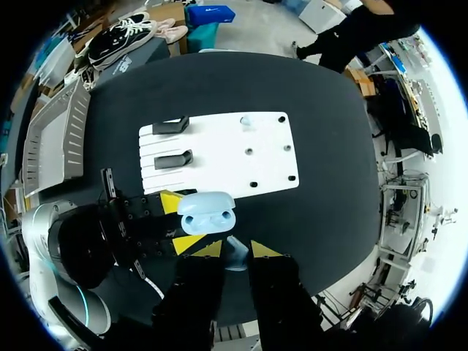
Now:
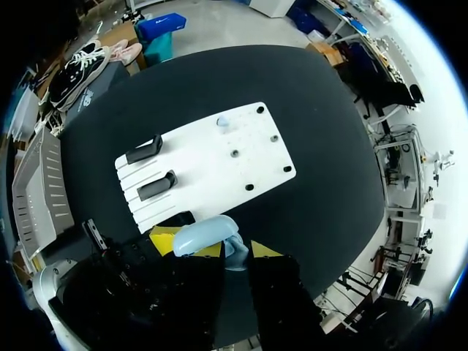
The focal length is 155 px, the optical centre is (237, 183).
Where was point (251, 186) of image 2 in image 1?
[255, 184]
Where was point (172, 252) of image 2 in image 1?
[175, 212]
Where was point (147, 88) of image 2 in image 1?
[186, 72]
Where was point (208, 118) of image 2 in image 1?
[233, 114]
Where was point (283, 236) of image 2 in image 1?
[271, 238]
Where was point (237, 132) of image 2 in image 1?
[256, 133]
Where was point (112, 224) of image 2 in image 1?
[120, 184]
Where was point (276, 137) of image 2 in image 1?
[289, 147]
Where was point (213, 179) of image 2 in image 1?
[223, 168]
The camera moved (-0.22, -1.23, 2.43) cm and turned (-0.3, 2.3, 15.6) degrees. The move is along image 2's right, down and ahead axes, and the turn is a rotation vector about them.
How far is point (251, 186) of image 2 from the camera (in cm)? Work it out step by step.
Match in image 1: (255, 184)
Lens distortion: small
Without the rotation = (255, 184) rotated by (0.3, -2.3, -15.6) degrees = (248, 179)
Parallax in y = 179 − 186 = -7 px, too small to triangulate
Estimated depth ≈ 24.9 cm
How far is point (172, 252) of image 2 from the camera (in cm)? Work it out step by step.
Match in image 1: (175, 212)
Lens distortion: too large to triangulate
Estimated depth ≈ 10.5 cm
